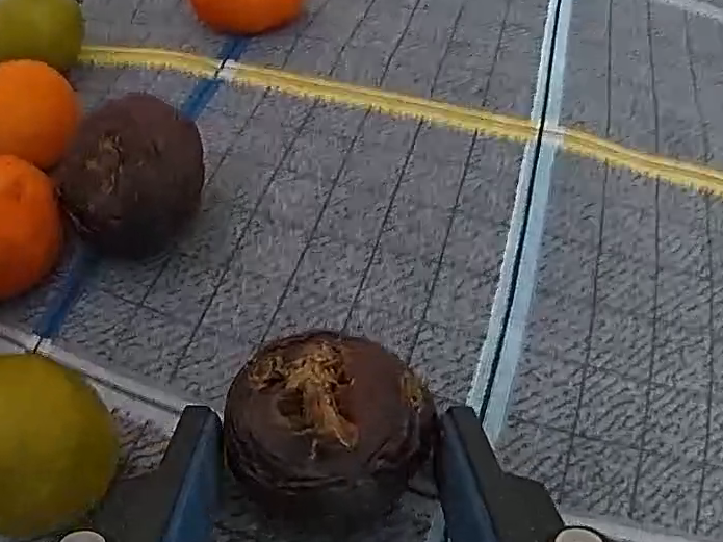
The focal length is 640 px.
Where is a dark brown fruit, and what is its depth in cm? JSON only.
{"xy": [328, 415], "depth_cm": 10.5}
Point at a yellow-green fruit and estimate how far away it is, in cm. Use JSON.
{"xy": [27, 438], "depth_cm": 10.1}
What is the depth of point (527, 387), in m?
0.132
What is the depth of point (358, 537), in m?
0.116
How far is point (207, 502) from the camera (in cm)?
10.0
